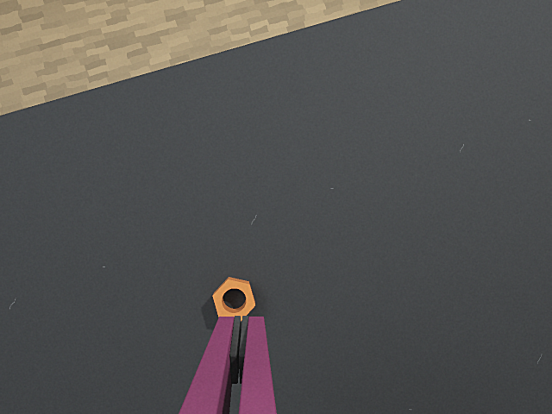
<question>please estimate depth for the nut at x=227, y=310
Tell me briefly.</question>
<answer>Around 24.1 cm.</answer>
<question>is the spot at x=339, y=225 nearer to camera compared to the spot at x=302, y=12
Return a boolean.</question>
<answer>true</answer>
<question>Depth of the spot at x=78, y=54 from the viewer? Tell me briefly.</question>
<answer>Close to 107.1 cm.</answer>
